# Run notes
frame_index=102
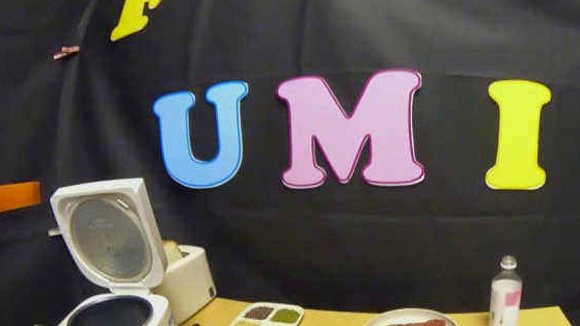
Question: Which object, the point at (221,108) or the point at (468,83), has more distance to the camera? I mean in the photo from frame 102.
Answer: point at (221,108)

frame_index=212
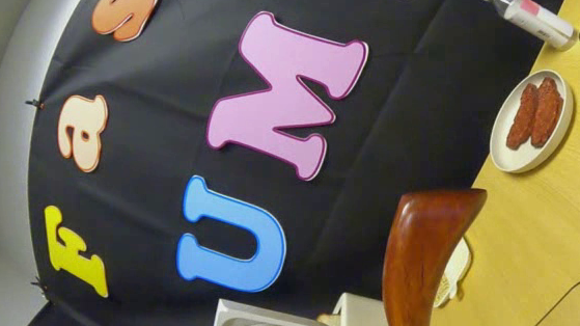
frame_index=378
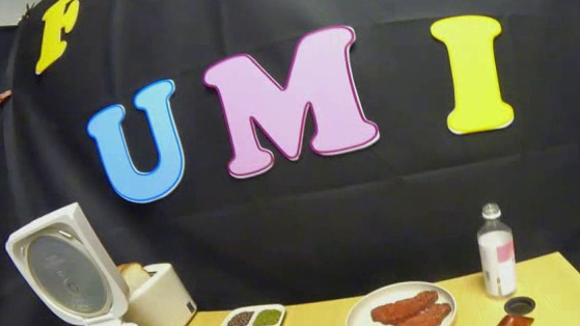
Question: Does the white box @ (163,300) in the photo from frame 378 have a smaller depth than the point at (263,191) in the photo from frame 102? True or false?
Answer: true

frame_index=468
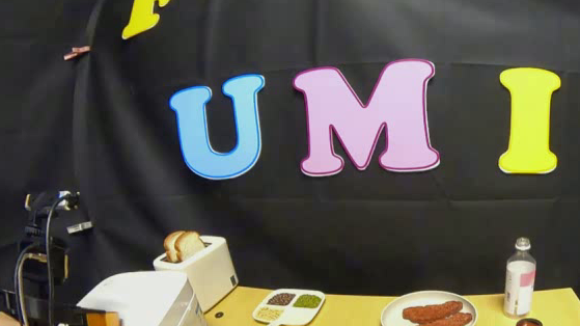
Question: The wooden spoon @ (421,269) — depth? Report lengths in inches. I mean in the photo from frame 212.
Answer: 3.6

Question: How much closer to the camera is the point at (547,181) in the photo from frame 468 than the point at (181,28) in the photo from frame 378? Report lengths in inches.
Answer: 5.7

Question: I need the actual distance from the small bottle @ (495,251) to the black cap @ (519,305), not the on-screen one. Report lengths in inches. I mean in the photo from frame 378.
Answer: 4.8

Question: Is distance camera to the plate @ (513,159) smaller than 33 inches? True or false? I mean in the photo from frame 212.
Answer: true

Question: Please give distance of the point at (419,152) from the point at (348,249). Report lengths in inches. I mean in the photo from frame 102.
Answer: 12.9

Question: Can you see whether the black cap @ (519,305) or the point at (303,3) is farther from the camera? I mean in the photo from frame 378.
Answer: point at (303,3)

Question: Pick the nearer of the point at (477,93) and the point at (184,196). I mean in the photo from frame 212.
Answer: point at (477,93)

